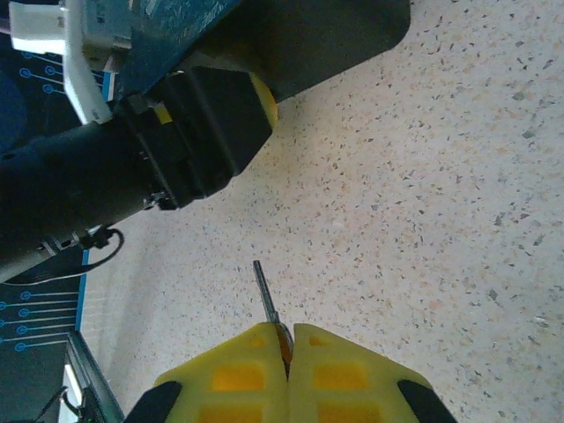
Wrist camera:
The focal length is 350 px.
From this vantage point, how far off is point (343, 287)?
Its depth is about 8.1 inches.
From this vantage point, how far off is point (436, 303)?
Its depth is about 6.4 inches.
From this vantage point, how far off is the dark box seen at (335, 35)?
Its depth is about 6.7 inches.
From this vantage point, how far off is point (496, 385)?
Its depth is about 5.5 inches.
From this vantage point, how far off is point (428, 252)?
Its depth is about 6.6 inches.
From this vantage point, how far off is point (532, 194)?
Its depth is about 5.4 inches.
